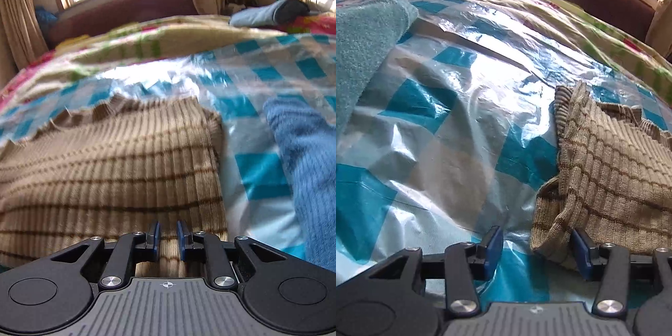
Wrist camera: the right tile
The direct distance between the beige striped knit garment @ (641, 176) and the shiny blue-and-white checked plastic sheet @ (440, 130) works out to 7.6 inches.
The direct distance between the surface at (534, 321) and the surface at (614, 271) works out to 1.5 inches.
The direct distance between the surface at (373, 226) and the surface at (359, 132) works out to 3.1 inches.
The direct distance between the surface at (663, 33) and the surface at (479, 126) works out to 80.4 inches.
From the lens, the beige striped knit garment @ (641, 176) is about 8.8 inches away.
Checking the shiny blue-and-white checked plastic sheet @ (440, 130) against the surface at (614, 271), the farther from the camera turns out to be the shiny blue-and-white checked plastic sheet @ (440, 130).
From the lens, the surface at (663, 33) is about 57.2 inches away.
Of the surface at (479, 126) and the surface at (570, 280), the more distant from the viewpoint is the surface at (479, 126).
